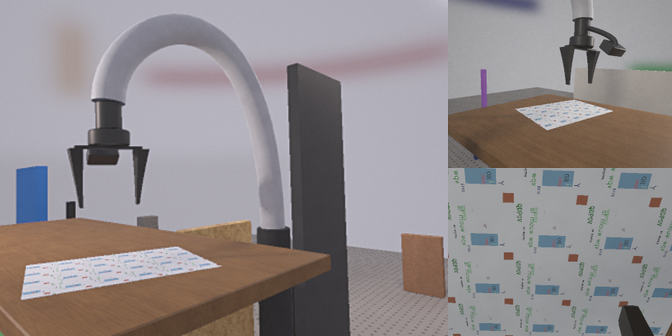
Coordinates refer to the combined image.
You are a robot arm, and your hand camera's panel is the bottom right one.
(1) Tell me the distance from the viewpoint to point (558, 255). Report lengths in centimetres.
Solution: 25.3
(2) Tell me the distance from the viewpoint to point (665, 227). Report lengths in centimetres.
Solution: 24.4
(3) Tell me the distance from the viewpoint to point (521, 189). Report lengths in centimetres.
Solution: 21.4
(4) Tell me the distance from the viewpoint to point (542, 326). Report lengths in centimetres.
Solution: 30.6
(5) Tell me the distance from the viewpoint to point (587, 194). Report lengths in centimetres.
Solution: 22.1
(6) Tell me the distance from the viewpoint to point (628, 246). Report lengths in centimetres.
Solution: 25.3
